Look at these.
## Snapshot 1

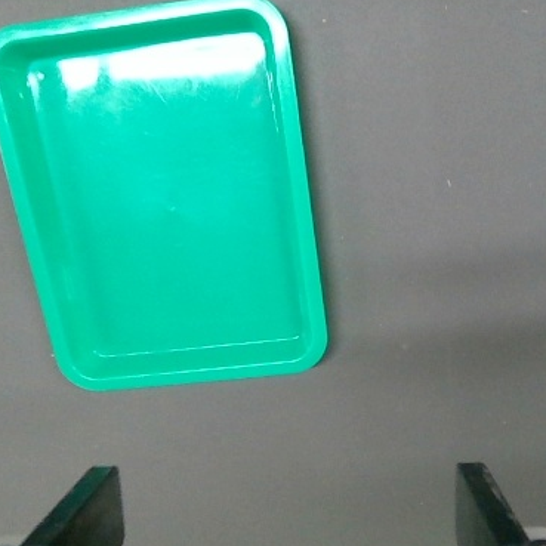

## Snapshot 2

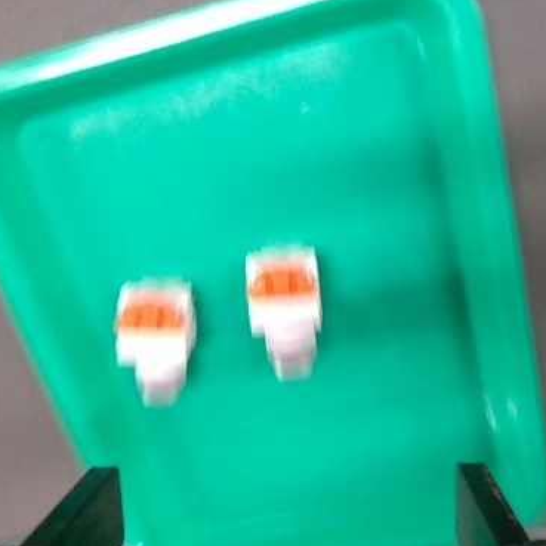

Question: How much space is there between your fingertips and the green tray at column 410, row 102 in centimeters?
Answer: 21.2

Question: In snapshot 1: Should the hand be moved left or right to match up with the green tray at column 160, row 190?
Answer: left

